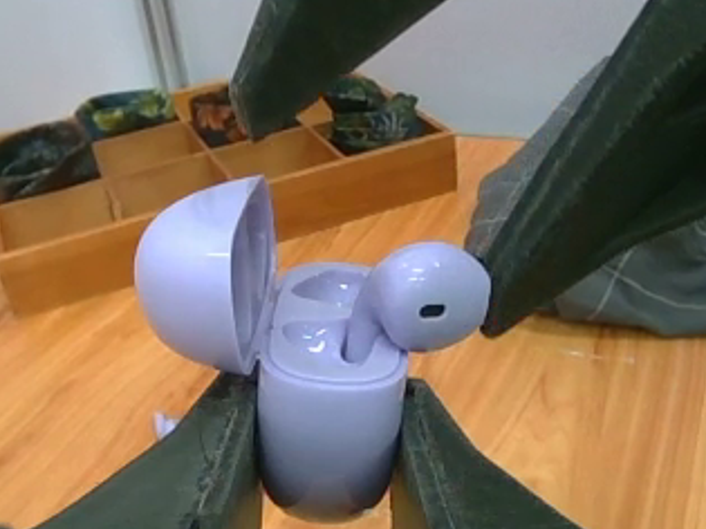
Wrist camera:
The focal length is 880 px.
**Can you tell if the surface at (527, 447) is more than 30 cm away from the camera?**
Yep.

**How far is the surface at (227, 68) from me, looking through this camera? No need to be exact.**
About 98 cm.

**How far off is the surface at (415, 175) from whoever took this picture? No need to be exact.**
About 68 cm.

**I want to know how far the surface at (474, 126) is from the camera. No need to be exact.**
About 87 cm.

